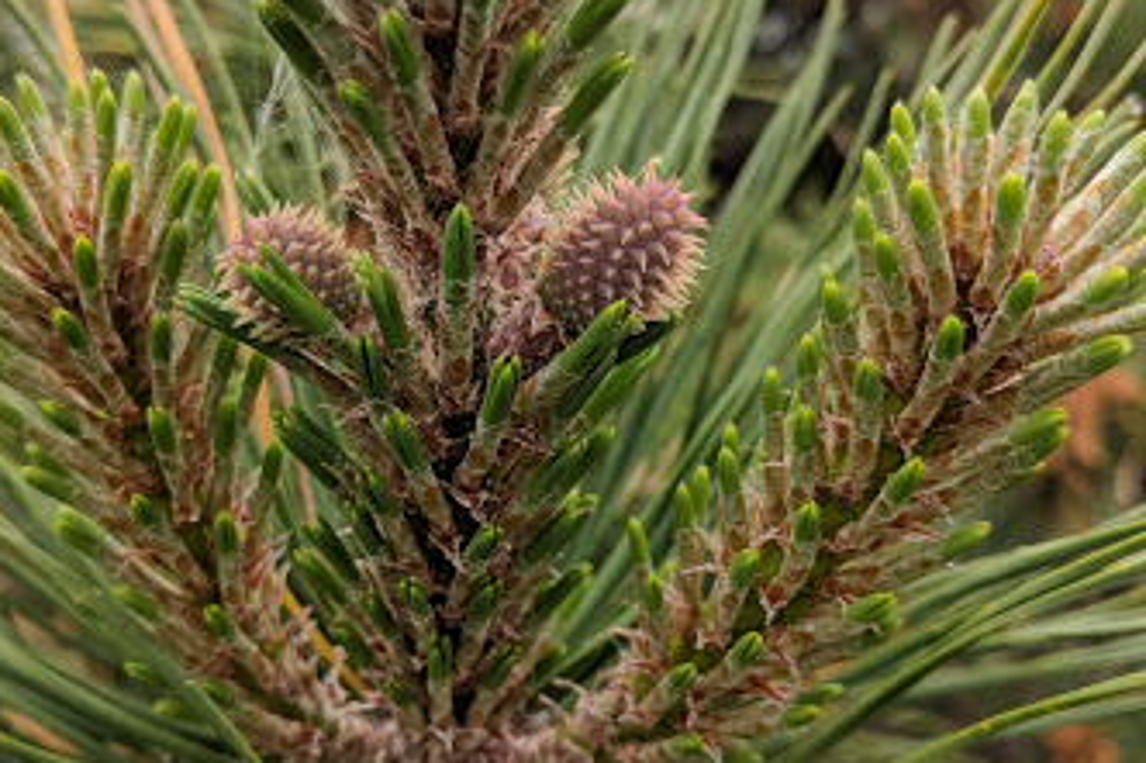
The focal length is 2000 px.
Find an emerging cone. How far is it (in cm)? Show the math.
Location: (623, 250)
Endpoints: (547, 308), (688, 201)
Span in the image = √((688 − 547)² + (308 − 201)²) = 177 px
Physical span ≈ 1.9 cm
Depth = focal length × physical span ÷ span in the image = 2000 × 1.9 ÷ 177 = 21.5 cm
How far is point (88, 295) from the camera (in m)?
0.220
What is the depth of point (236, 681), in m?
0.259
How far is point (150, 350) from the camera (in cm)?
22.8
